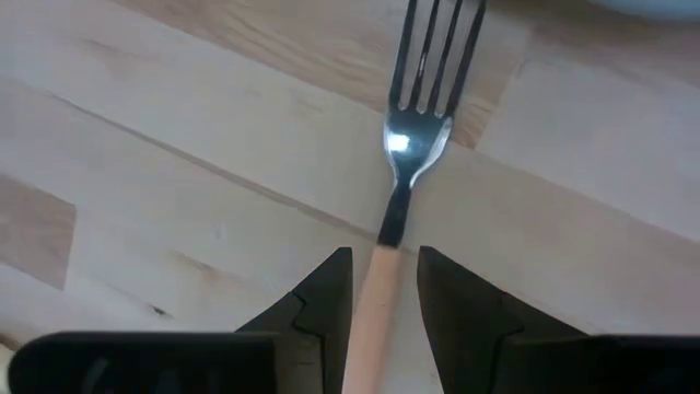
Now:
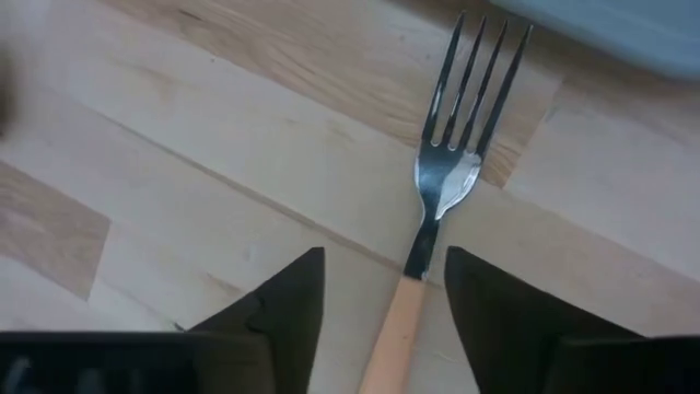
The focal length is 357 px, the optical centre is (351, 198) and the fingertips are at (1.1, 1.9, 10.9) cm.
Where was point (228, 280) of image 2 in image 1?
[200, 259]
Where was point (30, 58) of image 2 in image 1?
out of view
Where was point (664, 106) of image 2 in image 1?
[641, 52]
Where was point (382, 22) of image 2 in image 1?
out of view
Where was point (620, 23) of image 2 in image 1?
out of view
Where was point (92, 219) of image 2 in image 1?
[58, 208]
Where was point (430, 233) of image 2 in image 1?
[403, 200]
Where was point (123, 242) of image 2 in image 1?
[92, 230]
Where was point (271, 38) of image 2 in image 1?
[225, 4]
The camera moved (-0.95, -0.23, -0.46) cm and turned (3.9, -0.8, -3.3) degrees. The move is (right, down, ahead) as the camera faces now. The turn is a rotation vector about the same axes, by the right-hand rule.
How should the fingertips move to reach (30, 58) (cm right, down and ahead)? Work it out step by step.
Same point in image 1: out of view, so can't triangulate
Estimated depth ≈ 15.8 cm
Right of the camera ≈ -14.4 cm
Down from the camera ≈ -6.3 cm
Offset = (right, down, depth) - fingertips = (-14.4, -6.3, 15.8) - (1.1, 1.9, 10.9) = (-15.5, -8.2, 4.9) cm
Between the fingers? no
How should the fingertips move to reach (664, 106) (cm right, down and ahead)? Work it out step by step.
Same point in image 1: (641, 52)
Lens distortion: small, but the parallax is too slight for a reliable depth
Estimated depth ≈ 11.7 cm
Right of the camera ≈ 10.4 cm
Down from the camera ≈ -3.1 cm
Offset = (right, down, depth) - fingertips = (10.4, -3.1, 11.7) - (1.1, 1.9, 10.9) = (9.3, -5.0, 0.8) cm
Between the fingers? no
